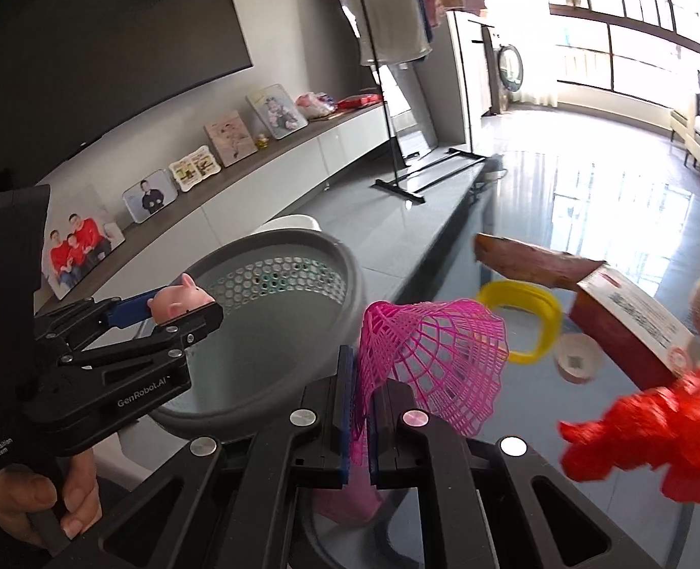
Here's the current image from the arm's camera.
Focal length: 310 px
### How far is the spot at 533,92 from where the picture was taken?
89.9 inches

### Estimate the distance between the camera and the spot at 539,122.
79.8 inches

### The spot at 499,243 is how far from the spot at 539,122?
104.9 inches

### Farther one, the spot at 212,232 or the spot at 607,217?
The spot at 212,232

